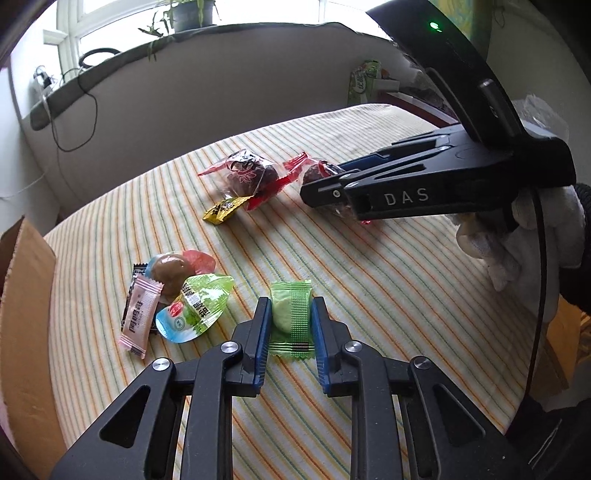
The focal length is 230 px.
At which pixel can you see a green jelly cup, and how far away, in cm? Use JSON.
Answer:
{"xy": [201, 306], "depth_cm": 11.0}

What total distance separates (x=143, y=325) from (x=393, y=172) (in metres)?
0.157

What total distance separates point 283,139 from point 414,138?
0.162 meters

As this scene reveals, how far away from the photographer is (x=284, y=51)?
1.650ft

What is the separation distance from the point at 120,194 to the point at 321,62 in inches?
29.53

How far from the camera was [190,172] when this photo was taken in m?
0.216

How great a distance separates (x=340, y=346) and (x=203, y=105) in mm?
658

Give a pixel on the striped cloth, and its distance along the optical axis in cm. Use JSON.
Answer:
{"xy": [369, 280], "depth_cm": 14.0}

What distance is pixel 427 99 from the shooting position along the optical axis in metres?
0.760

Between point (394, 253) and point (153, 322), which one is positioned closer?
point (153, 322)

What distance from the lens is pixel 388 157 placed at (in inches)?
6.02

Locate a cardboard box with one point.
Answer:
(26, 295)

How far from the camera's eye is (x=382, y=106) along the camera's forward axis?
1.170 ft

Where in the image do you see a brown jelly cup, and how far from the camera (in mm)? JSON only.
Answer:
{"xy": [170, 273], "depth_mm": 125}

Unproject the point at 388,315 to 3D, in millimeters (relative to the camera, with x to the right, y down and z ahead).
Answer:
(59, 42, 124)

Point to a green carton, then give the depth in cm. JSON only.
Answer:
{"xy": [364, 83], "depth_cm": 66.8}

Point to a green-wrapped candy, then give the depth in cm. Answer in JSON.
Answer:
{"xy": [291, 317], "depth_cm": 11.4}

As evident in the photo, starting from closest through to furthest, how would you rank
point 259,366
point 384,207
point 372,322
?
point 259,366 → point 384,207 → point 372,322

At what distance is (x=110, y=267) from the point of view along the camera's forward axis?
14.3 centimetres

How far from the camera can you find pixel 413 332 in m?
0.116

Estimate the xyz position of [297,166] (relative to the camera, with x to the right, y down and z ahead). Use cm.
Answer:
(0.6, -6.4, 17.8)

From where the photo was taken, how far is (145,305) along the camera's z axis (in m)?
0.112
